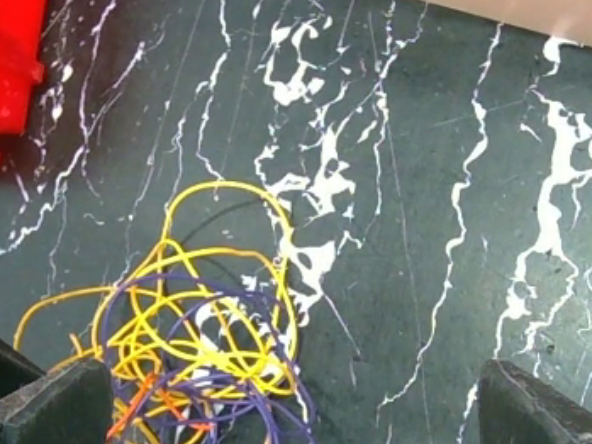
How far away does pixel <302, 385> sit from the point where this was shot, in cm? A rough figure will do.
31 centimetres
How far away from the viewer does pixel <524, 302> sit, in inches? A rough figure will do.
11 inches
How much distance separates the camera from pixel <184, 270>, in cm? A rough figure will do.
35 centimetres
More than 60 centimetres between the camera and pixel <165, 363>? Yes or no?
No
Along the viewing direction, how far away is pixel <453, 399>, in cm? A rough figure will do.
29 centimetres
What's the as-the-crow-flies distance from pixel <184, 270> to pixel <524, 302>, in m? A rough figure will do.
0.16 metres
